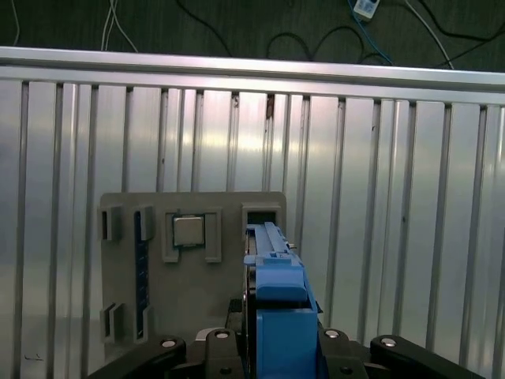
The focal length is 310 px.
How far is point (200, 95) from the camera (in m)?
0.359
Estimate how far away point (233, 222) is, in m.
0.346
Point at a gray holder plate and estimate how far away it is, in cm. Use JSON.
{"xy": [198, 300], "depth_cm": 35.1}
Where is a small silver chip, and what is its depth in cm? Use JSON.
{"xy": [190, 230], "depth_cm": 33.9}
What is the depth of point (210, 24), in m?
1.176
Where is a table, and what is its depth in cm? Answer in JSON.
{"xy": [394, 238], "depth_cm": 35.6}
